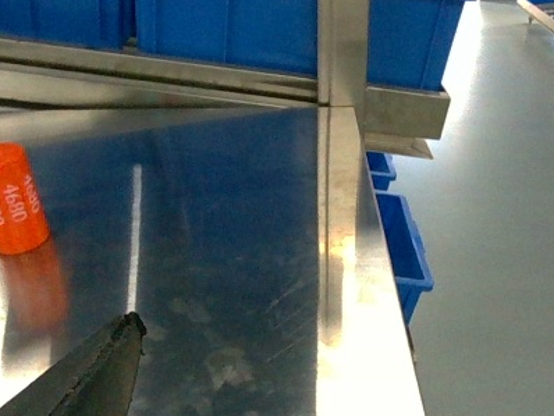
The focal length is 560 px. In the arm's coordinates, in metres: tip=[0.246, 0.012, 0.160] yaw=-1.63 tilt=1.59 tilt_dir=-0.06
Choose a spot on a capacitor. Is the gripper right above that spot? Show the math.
Capacitor: at (4, 198)
Spot straight below the gripper: below the picture
Offset right in the picture ≈ -0.257 m
Offset up in the picture ≈ 0.311 m
Picture right, in the arm's axes = (cos(yaw), sin(yaw)) = (cos(-1.63), sin(-1.63)) = (-0.059, -0.998)
Picture up, in the arm's axes = (-sin(yaw), cos(yaw)) = (0.998, -0.059)
Move = offset right × picture right + offset up × picture up = -0.257 × (-0.059, -0.998) + 0.311 × (0.998, -0.059) = (0.326, 0.238) m
Target = tip + move = (0.246, 0.012) + (0.326, 0.238) = (0.572, 0.250) m
Length of the move = √(0.326² + 0.238²) = 0.404 m
Lined up (within 0.02 m)? 0.404 ≥ 0.02, so no
